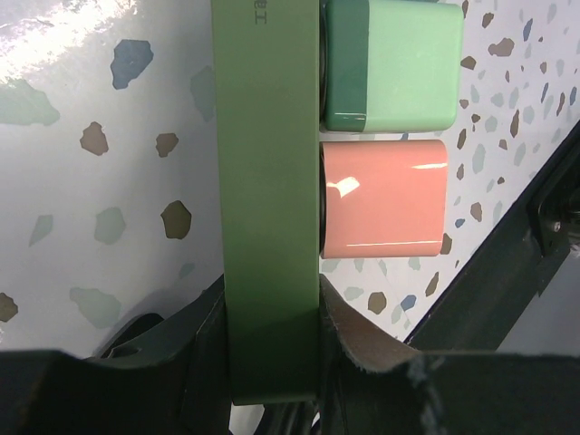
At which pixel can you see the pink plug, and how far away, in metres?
(385,199), 0.117 metres

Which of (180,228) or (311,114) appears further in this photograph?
(180,228)

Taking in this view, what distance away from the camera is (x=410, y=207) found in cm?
11.9

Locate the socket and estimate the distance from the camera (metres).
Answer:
(272,136), 0.094 metres

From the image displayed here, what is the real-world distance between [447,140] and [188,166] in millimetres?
169

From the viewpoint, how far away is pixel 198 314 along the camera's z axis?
0.317 feet

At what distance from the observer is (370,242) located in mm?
121

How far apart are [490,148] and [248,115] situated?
0.753 feet

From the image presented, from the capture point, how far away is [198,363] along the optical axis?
80 millimetres

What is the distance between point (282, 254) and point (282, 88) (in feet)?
0.148

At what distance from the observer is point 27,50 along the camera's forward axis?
4.24 inches

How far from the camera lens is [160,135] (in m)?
0.134

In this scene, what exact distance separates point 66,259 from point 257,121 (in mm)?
89

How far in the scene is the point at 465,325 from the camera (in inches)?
11.35

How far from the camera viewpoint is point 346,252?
12.2 centimetres

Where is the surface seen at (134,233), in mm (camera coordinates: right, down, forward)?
(-63, 5, 137)

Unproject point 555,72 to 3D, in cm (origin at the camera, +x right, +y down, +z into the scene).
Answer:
(21.2, -12.0, 28.5)

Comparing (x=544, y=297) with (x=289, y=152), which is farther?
(x=544, y=297)

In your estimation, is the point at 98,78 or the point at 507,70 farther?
the point at 507,70
